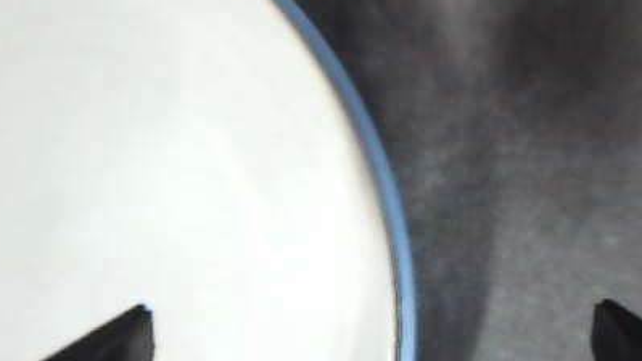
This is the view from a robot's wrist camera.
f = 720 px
Input: How far must the jaws travel forward to reach the level of the white plate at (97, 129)?
A) 3.2 cm
B) 7.9 cm
C) 5.0 cm
D) 12.4 cm
Output: B
Input: Sighting down the gripper, is the white plate within 4 cm of that line?
A) Yes
B) No
Output: B
